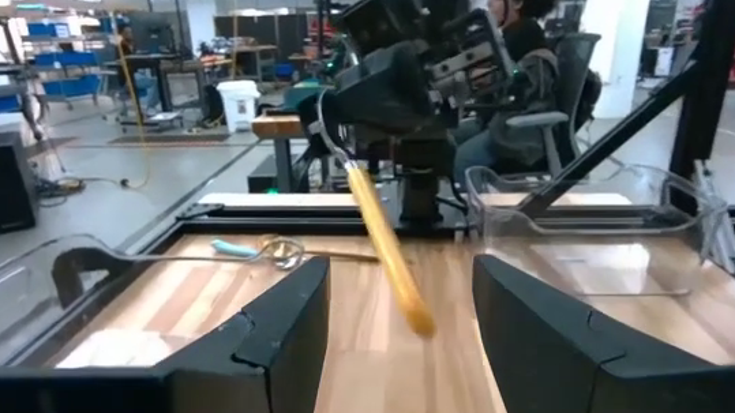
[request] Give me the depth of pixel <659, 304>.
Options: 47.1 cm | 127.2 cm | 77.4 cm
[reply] 47.1 cm
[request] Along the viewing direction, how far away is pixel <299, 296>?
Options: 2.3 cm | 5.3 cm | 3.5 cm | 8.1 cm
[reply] 8.1 cm
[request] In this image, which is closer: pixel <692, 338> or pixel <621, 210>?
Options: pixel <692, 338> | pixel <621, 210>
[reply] pixel <692, 338>
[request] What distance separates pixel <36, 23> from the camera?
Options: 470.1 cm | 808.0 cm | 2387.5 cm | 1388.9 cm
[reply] 470.1 cm
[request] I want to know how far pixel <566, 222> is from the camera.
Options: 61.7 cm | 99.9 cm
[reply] 61.7 cm
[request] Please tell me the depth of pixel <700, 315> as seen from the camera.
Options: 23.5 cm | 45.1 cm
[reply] 45.1 cm
